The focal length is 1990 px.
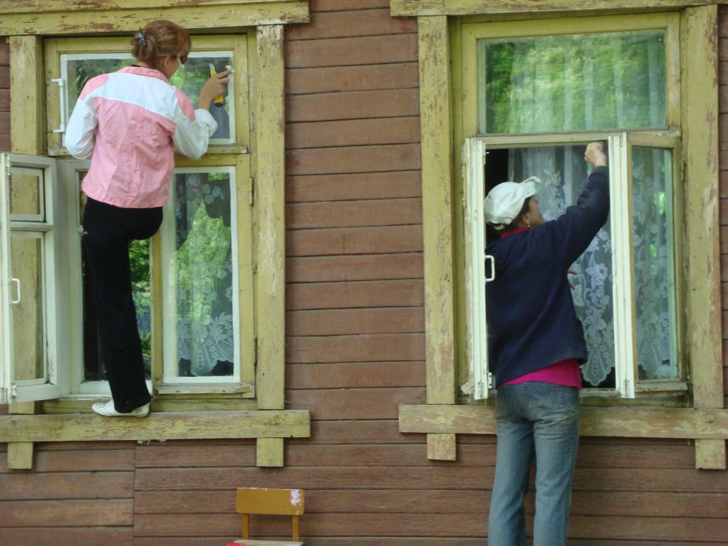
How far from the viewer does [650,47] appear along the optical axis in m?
9.39

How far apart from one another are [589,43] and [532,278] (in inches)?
63.4

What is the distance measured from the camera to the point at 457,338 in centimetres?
940

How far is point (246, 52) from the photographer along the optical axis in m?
9.64

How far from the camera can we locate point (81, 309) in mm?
9882

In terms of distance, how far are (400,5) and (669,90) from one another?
1315 millimetres

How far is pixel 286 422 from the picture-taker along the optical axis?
9414mm

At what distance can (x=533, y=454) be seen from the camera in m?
8.73

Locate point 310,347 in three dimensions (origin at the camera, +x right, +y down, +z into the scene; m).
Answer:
(-0.25, 0.36, 9.50)

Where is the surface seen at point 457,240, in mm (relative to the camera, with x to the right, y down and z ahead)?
(442, -154, 9406)

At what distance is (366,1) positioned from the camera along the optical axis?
943cm

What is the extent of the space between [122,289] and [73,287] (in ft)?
2.35

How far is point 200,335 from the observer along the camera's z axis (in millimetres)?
9789

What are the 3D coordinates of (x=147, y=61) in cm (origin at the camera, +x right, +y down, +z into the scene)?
(-98, -96, 902)

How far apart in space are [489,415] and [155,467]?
1.67 m

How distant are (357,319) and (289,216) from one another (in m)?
0.59

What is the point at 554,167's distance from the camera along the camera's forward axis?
959cm

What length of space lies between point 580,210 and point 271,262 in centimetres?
178
